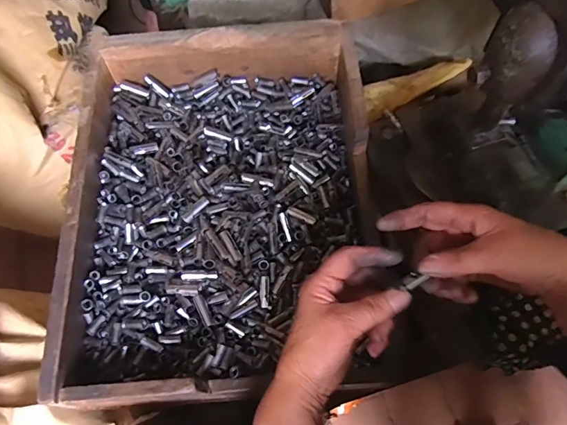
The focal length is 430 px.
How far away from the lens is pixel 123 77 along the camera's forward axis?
1.985ft

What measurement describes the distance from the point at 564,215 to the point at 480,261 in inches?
8.98

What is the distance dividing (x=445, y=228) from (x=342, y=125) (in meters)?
0.260

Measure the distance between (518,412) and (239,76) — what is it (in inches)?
30.33

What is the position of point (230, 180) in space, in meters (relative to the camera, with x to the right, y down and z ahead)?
(-0.066, -0.036, 0.542)

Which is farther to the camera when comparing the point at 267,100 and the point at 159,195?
the point at 267,100

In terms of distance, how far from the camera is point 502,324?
20.01 inches

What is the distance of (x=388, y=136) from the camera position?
58.7cm

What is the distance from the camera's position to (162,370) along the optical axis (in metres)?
0.440

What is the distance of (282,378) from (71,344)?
0.817 ft

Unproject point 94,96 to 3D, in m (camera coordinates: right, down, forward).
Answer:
(-0.235, -0.140, 0.549)

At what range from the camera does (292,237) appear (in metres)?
0.533

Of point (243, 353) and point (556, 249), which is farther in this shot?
point (243, 353)

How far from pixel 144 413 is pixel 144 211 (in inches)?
9.38

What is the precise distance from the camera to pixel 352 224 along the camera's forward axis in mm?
538

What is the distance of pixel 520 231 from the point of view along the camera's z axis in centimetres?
36.3

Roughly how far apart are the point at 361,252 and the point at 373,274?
2.7 centimetres

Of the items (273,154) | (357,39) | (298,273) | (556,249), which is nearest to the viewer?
(556,249)

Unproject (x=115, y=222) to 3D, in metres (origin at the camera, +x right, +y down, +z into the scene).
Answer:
(-0.203, 0.014, 0.518)

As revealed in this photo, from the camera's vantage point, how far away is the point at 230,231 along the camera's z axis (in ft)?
1.649

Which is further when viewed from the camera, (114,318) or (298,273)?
(298,273)

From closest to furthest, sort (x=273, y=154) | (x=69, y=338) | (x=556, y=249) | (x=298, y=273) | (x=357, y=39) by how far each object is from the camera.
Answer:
(x=556, y=249)
(x=69, y=338)
(x=298, y=273)
(x=273, y=154)
(x=357, y=39)

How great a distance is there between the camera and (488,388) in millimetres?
814
